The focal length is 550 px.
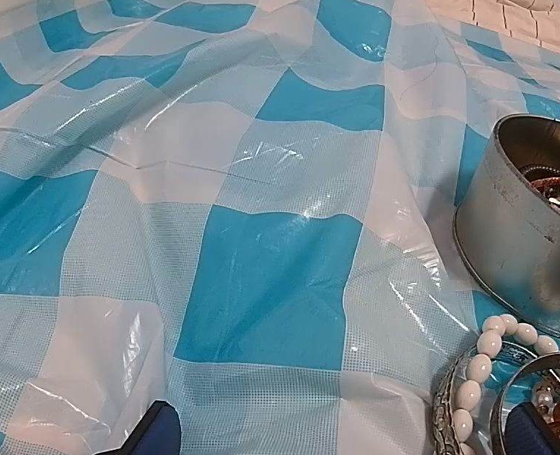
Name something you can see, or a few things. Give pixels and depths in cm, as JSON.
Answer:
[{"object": "round metal tin", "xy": [556, 264], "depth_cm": 13.7}]

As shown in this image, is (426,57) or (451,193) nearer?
(451,193)

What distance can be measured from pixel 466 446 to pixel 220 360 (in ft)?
0.25

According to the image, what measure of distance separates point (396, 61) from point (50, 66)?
8.86 inches

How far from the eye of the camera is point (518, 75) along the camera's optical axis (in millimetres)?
398

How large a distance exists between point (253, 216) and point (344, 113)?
0.251ft

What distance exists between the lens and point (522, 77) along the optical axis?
0.39 metres

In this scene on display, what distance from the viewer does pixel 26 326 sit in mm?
126

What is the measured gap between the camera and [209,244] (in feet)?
0.51

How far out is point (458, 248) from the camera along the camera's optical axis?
7.05 inches

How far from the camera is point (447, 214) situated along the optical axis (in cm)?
19.3

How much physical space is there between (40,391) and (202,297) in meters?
0.06

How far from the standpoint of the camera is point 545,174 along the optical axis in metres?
0.19

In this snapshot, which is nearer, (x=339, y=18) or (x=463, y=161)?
(x=463, y=161)

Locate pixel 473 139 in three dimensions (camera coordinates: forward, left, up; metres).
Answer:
(0.220, -0.098, 0.048)

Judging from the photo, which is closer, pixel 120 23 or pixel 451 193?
pixel 451 193

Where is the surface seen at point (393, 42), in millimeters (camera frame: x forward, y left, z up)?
(285, -72, 128)

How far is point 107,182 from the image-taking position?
6.48 inches
